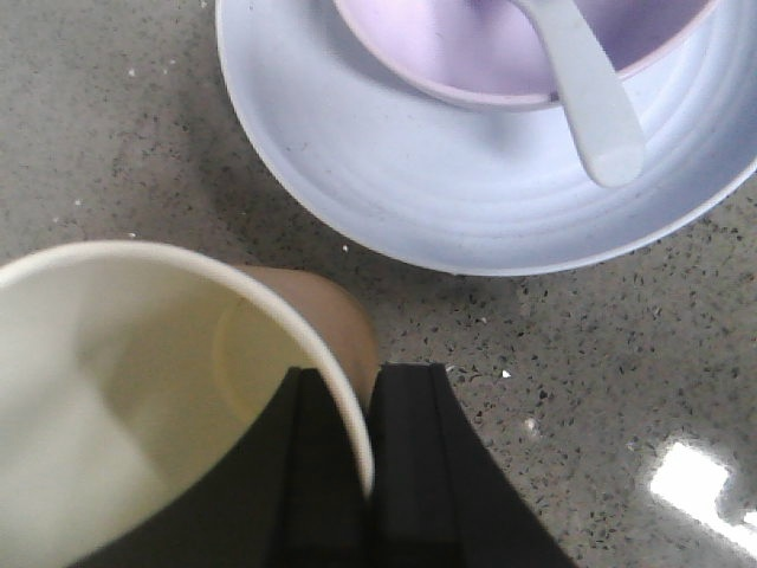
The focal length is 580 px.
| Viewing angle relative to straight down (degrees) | 11° |
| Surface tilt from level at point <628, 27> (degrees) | 54° |
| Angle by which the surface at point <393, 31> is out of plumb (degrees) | 24° |
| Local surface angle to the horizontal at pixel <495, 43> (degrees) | 4° |
